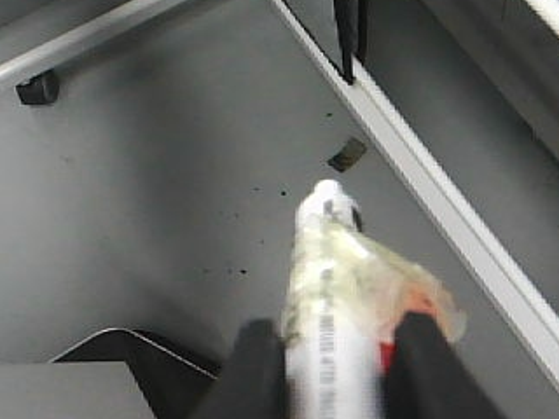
Q: Tell me by how much the spot at <60, 7> is farther from the camera than the spot at <96, 302>. I need it in cm. A rough figure will do.
A: 19
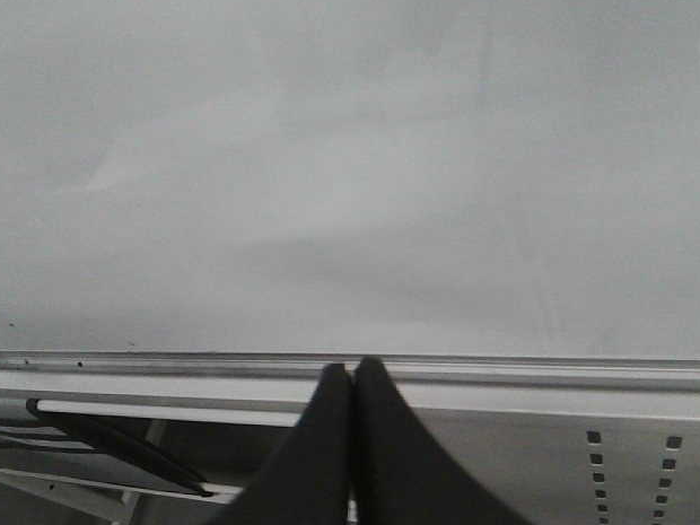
Q: Tell me by how much the spot at <366, 40> is farther from the camera than the spot at <237, 517>. I need it in cm. A rough figure will do.
A: 6
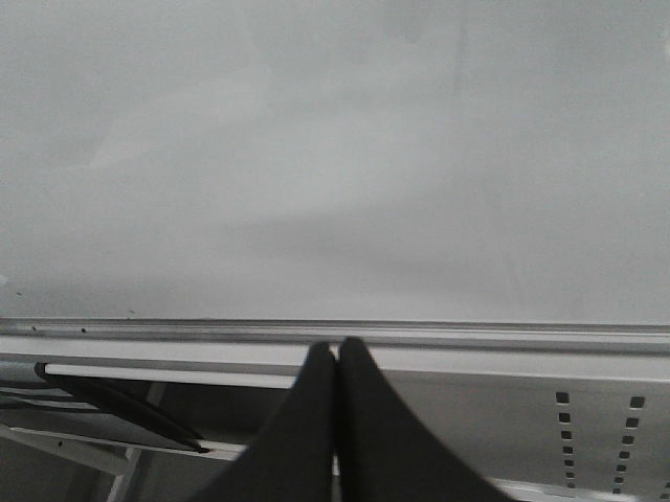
Q: Tell me by how much the spot at <52, 42> is farther from the camera than the spot at <246, 466>. I need it in cm. A rough figure will do.
A: 8
